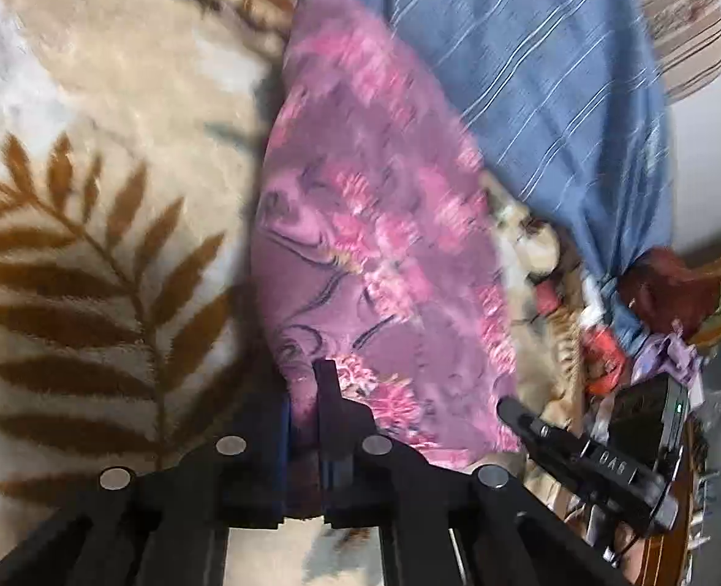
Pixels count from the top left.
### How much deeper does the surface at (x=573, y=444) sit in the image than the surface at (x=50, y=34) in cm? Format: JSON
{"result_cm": 13.4}

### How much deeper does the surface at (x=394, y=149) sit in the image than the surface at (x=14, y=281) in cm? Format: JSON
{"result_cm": 10.6}

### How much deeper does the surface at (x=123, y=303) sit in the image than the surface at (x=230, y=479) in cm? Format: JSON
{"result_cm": 3.5}

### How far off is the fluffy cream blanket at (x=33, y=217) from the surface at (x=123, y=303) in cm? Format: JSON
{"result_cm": 4.3}

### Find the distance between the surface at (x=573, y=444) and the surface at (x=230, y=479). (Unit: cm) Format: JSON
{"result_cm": 23.4}

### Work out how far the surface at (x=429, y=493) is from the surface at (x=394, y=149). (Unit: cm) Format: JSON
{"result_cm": 16.0}

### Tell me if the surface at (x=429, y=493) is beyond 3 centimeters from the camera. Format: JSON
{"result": true}

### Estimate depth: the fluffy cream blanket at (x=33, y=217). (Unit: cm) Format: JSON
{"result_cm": 8.4}

